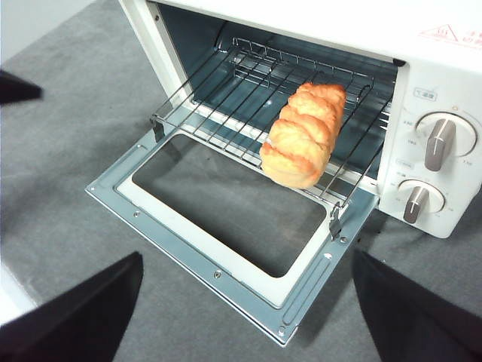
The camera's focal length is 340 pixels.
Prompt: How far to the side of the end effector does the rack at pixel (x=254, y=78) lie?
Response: Right 1.2cm.

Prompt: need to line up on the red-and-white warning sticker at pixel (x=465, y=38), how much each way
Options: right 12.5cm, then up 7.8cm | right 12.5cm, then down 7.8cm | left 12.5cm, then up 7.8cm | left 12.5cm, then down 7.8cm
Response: right 12.5cm, then up 7.8cm

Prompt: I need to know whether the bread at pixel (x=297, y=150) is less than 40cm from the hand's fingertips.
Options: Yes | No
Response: Yes

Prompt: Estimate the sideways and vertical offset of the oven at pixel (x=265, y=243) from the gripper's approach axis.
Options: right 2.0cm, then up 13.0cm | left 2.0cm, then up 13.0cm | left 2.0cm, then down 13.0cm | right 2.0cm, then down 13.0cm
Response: right 2.0cm, then down 13.0cm

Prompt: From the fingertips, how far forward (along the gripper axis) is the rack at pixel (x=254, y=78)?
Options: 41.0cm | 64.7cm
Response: 41.0cm

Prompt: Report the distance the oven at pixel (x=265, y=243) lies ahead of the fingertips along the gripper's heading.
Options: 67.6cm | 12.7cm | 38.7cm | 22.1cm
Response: 22.1cm

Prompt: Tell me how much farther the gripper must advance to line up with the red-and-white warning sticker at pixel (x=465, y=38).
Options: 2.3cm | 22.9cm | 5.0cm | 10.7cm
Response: 10.7cm

